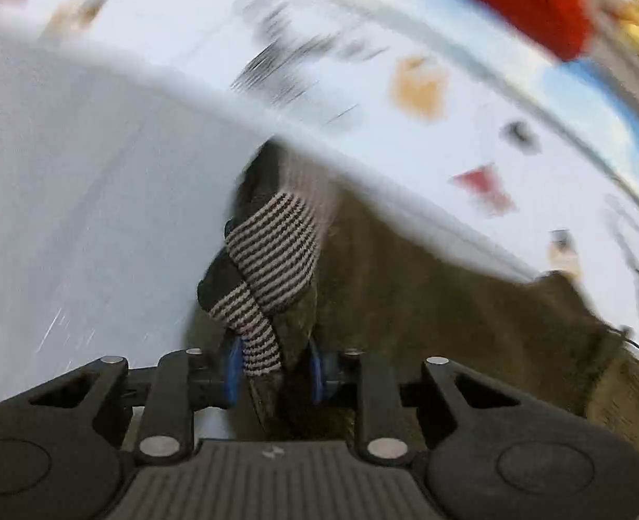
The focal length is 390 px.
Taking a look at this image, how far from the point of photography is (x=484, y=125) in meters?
0.441

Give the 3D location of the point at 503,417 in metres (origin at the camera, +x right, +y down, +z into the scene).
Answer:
(0.038, 0.032, 0.069)

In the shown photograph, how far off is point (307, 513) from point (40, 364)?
8.41 inches

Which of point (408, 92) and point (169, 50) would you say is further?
point (408, 92)

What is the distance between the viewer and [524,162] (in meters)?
0.441

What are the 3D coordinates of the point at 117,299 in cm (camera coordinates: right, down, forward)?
(-12.4, 2.6, 21.7)

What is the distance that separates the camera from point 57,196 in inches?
8.89

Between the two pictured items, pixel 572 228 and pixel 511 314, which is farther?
pixel 572 228

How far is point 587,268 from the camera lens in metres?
0.407

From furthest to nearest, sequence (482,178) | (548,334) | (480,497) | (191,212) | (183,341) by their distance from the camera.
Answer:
(482,178)
(548,334)
(191,212)
(183,341)
(480,497)

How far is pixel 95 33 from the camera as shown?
0.295 meters

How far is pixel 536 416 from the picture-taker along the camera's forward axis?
0.223 feet

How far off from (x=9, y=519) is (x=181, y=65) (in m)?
0.364

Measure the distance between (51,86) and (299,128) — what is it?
22.8 cm

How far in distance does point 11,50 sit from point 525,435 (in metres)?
0.459

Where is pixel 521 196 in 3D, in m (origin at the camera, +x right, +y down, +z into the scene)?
(0.236, -0.070, 0.406)

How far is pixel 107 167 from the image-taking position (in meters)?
0.248

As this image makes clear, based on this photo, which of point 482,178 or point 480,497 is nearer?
point 480,497

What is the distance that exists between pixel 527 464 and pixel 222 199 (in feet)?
0.831

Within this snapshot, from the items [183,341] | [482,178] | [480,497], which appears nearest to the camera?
[480,497]

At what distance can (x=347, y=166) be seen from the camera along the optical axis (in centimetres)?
32.5

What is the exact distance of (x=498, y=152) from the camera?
426 mm

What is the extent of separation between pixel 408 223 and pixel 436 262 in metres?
0.062
